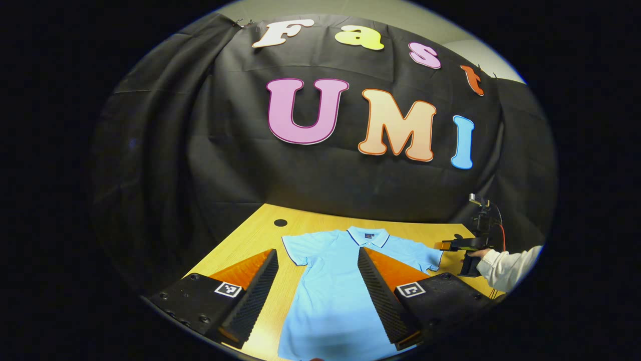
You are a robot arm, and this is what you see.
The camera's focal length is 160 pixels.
Between the light blue polo shirt at pixel <330, 281> and the surface at <306, 156>, the distance is 0.487 metres.
The black cloth wall at pixel <200, 150> appears at a camera distance of 0.587 metres.
The picture puts the surface at <310, 166> at a depth of 0.616 metres.
